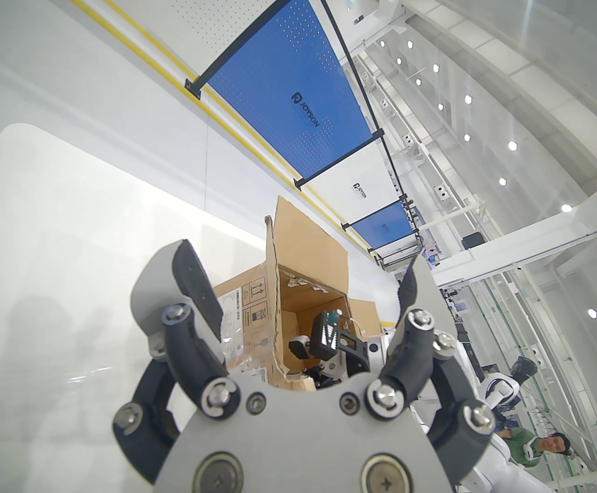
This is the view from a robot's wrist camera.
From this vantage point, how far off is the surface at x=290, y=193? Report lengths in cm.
about 264.5 cm

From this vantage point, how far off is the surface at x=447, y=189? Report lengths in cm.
about 739.0 cm

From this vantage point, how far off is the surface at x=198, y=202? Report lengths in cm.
about 135.4 cm

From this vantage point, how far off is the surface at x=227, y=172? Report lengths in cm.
about 174.3 cm

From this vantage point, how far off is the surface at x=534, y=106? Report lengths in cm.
about 519.2 cm

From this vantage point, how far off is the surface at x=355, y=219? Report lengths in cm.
about 379.8 cm

